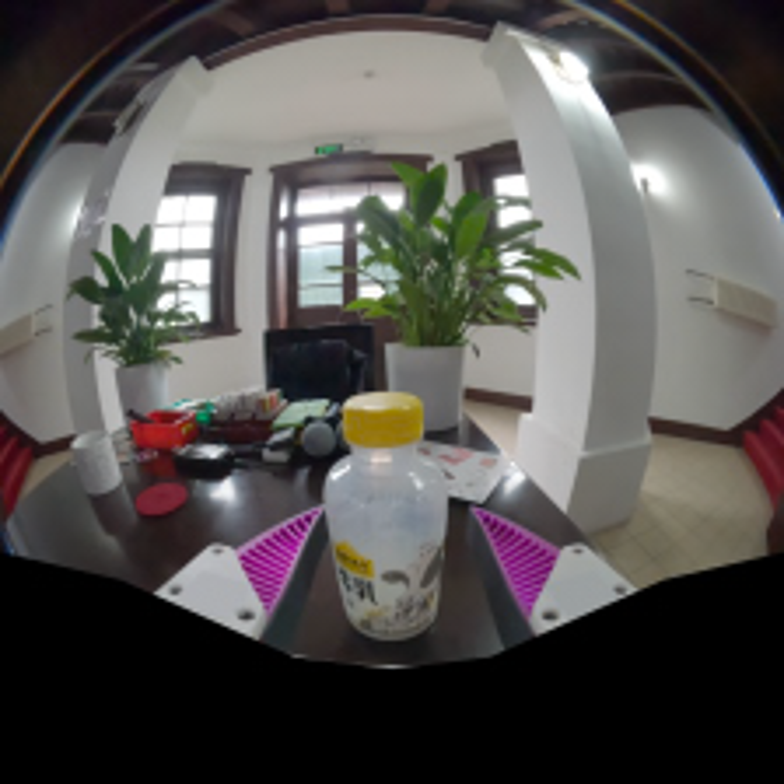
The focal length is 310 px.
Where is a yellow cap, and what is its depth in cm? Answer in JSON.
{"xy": [372, 421], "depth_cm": 14.1}
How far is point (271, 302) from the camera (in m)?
3.159
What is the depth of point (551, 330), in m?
1.193
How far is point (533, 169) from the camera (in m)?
1.014
